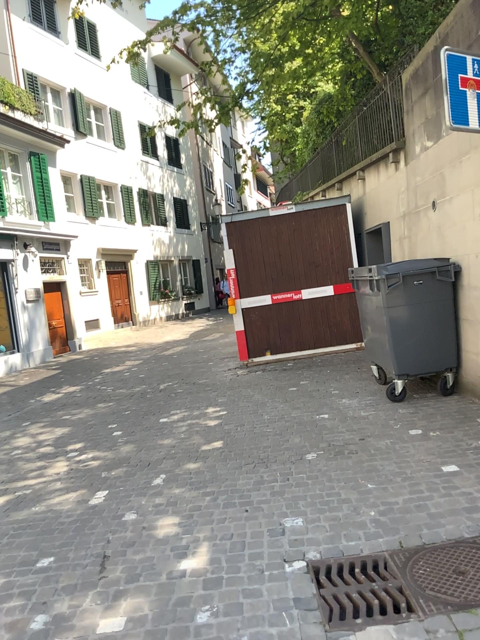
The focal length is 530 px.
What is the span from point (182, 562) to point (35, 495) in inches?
68.7

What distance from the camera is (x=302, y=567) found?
2.52m

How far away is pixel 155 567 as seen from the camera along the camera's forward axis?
105 inches

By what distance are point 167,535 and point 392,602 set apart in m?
1.31

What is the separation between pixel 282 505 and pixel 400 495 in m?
0.69

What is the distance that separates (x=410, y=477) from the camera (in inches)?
132

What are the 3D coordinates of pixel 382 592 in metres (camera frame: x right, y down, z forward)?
(0.60, 1.17, 2.27)

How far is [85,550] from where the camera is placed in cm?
295

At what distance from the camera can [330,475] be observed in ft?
11.7

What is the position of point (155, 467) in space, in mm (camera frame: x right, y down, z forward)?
(-676, 1175, 4191)

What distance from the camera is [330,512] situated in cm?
304

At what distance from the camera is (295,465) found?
3.84m

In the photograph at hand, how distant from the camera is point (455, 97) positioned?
3.72 meters

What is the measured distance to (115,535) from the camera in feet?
10.1

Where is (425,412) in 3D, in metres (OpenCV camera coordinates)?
(1.59, 0.82, 4.60)
